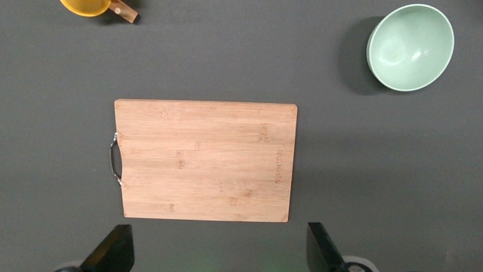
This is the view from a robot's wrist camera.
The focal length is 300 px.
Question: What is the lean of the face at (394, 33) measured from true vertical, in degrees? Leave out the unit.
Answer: 78

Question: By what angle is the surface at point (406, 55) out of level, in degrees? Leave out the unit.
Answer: 15

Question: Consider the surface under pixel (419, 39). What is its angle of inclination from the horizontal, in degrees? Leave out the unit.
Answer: 31

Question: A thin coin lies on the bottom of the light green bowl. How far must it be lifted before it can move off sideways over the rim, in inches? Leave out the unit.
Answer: 1.5

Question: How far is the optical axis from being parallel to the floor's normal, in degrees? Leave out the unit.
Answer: 16

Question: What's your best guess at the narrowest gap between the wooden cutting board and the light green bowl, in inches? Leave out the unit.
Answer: 5.4

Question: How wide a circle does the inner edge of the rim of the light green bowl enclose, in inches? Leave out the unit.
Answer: 4.9

